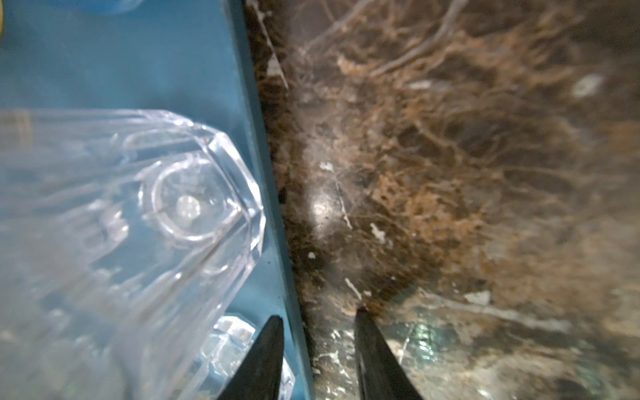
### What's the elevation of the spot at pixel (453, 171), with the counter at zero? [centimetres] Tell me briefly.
Its height is 0.0 centimetres.

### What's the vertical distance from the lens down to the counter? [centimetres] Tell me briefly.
The camera is at 6.7 centimetres.

